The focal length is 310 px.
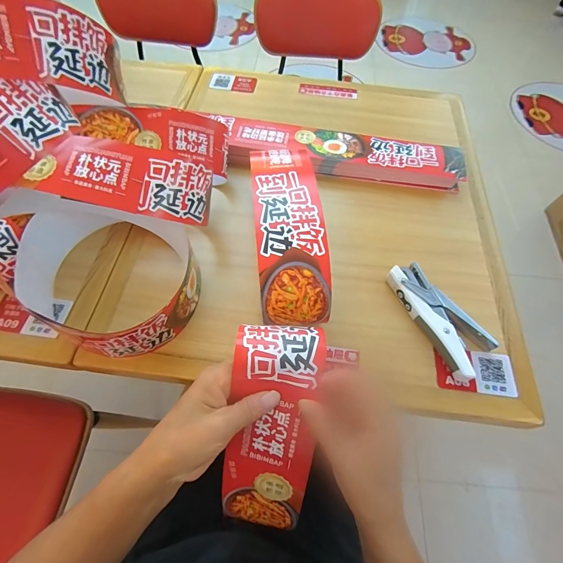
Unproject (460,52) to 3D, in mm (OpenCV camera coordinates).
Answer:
(1230, -1571, 2156)

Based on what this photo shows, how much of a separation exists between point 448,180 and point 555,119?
2.00 metres

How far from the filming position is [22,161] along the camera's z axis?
0.34 metres

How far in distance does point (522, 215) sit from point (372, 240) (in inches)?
72.30

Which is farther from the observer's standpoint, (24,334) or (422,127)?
(422,127)

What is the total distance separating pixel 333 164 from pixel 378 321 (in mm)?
281

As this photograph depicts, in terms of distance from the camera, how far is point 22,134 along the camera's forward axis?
0.33 m

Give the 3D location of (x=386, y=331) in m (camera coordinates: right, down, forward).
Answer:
(0.147, 0.070, 0.440)

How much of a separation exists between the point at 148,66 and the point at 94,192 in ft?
1.76

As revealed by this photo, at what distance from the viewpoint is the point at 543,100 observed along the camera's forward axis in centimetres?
191.7

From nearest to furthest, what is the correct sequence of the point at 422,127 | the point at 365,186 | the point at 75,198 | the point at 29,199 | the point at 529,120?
the point at 75,198 → the point at 29,199 → the point at 365,186 → the point at 422,127 → the point at 529,120

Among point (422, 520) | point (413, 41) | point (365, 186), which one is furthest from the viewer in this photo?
point (413, 41)

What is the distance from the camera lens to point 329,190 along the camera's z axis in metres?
0.53

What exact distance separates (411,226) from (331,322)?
0.742ft

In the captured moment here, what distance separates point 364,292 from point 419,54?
2454 millimetres

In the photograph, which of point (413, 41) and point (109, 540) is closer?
point (109, 540)

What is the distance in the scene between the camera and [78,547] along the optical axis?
0.787ft

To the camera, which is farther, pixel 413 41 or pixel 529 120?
pixel 413 41

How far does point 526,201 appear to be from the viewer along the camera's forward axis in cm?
178.2

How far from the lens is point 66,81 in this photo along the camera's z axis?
35.2 cm

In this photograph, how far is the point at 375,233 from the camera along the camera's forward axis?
0.51 meters

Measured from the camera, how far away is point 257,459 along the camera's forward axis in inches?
11.51

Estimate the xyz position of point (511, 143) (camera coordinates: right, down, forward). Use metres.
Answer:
(1.345, -0.807, 1.833)
